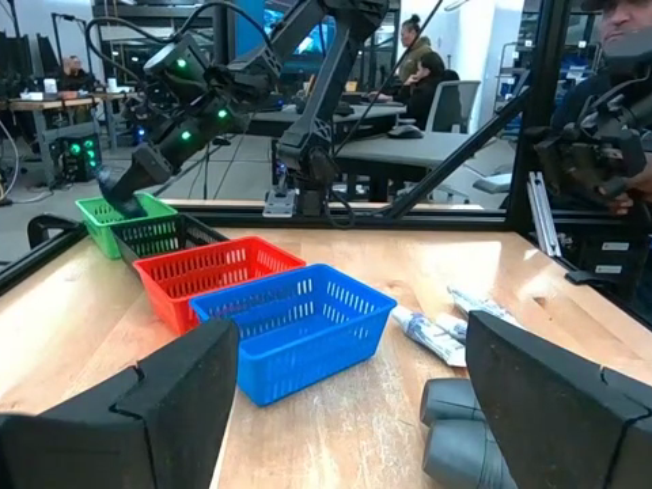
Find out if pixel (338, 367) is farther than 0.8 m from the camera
no

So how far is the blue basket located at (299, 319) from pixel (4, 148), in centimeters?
~435.7 cm

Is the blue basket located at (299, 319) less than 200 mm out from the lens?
no

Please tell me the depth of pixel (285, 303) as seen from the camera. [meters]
~0.439 m

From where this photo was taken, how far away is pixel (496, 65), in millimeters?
~3839 mm

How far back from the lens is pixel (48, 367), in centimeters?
~36.6 cm

